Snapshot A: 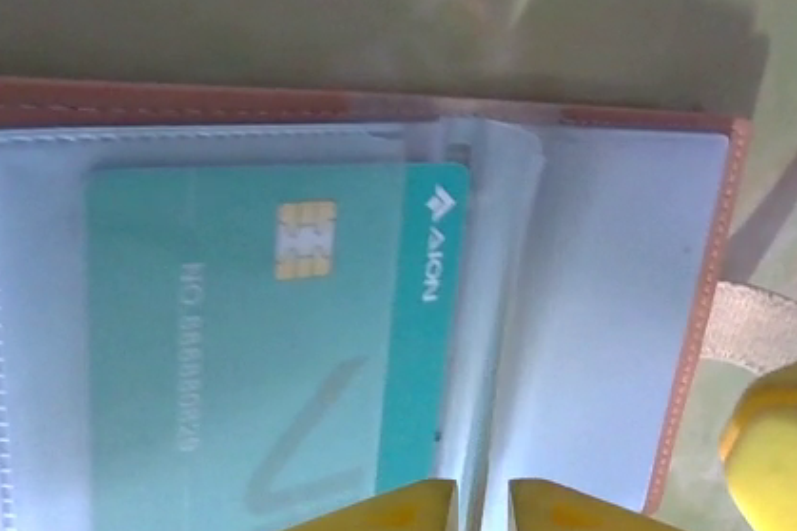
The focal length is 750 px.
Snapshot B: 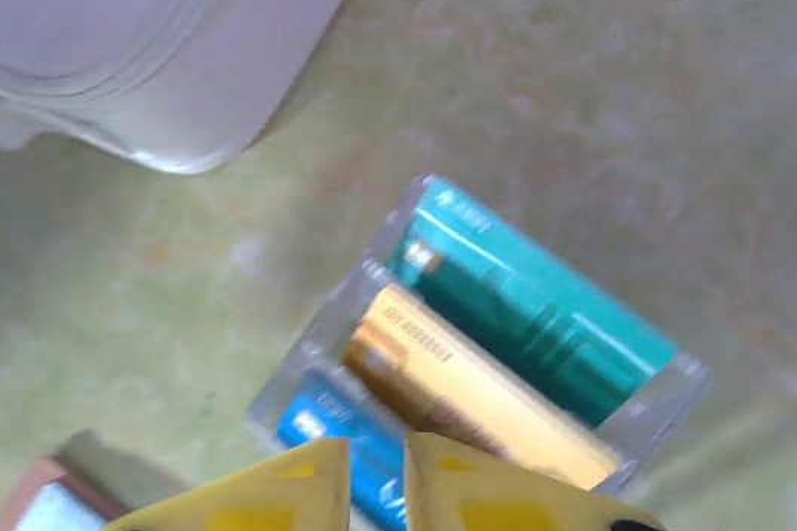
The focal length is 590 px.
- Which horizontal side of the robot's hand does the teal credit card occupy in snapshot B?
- Right
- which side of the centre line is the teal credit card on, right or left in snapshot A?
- Left
